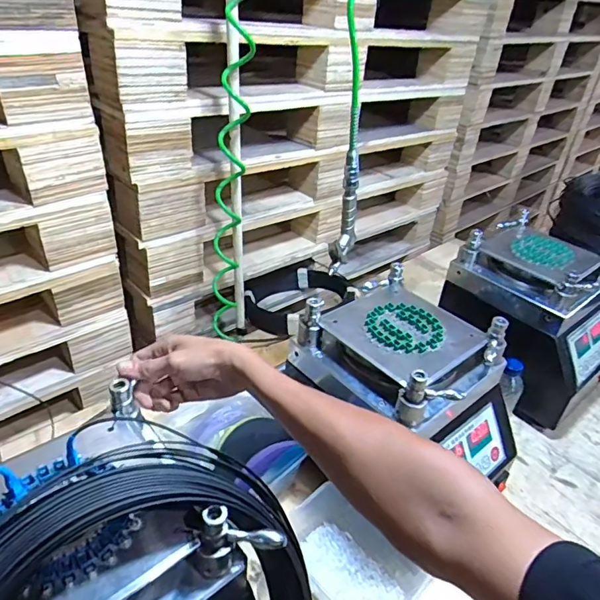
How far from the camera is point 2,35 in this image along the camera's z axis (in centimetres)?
61.4

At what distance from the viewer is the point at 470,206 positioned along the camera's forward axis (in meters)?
1.833

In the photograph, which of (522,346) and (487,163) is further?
(487,163)

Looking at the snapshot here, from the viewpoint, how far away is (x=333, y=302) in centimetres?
119.6

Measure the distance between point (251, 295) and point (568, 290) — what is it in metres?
0.663

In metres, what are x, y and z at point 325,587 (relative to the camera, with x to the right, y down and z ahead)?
(0.033, 0.371, 0.604)

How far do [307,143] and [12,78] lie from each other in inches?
23.85

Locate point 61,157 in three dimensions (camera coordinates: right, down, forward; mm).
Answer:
(-373, -222, 734)

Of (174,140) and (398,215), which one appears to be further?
(398,215)

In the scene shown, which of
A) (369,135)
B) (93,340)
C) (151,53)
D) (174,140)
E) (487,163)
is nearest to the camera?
(151,53)

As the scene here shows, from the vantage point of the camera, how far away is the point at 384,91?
1.191 meters

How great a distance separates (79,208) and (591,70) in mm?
1891

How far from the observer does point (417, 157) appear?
4.595ft

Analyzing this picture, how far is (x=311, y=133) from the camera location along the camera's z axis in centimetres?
106.2

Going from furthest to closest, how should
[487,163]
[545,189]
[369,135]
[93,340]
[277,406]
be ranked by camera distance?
[545,189], [487,163], [369,135], [93,340], [277,406]

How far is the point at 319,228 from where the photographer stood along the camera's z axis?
1.181 metres

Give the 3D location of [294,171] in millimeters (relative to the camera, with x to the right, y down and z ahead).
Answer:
(-14, -316, 1152)

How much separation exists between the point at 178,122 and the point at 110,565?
69.1 centimetres

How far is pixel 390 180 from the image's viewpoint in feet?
4.347

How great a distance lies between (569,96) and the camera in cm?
188.3

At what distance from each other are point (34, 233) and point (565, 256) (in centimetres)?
91.1

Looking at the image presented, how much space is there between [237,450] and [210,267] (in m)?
0.503
